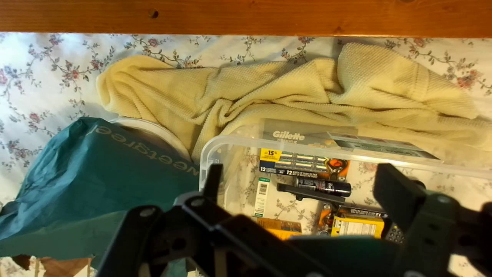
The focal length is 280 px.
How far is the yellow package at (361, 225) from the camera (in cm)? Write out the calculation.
True size ≈ 11.7 cm
Opposite edges: (333, 224), (383, 227)
Size in pixels = √((383 − 333)² + (227 − 224)²) = 50 px
Distance = focal length × true size / size in pixels = 280 × 11.7 / 50 = 65.5 cm
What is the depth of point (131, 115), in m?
0.625
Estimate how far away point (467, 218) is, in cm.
11.2
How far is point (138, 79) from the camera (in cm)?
60.8
